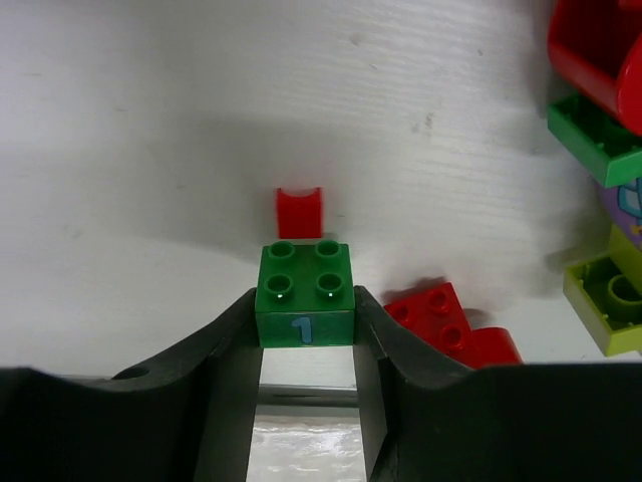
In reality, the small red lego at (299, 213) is 0.6in wide.
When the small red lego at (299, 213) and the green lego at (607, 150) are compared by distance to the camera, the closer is the green lego.
